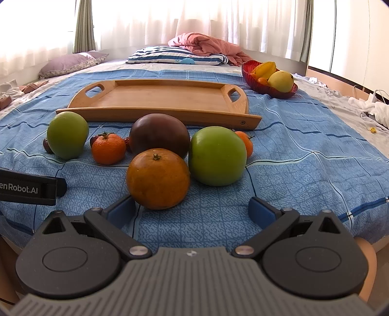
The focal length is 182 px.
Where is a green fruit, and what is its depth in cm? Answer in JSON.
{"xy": [216, 159], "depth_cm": 15.4}
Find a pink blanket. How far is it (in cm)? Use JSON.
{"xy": [207, 45], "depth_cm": 108.0}
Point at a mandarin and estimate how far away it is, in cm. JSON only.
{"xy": [108, 148], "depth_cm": 18.1}
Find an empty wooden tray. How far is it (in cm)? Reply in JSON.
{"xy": [165, 97], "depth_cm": 39.0}
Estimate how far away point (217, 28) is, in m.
1.438
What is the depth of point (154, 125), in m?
0.173
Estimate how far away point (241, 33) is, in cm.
141.5
